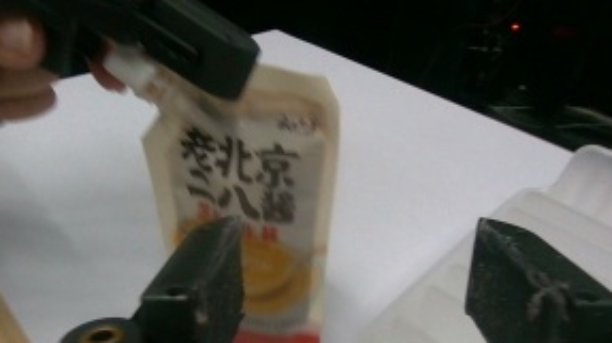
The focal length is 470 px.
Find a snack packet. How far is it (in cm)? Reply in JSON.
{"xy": [239, 156], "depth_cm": 19.6}
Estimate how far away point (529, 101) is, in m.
2.04
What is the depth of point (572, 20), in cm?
178.6
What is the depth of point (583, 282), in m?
0.07
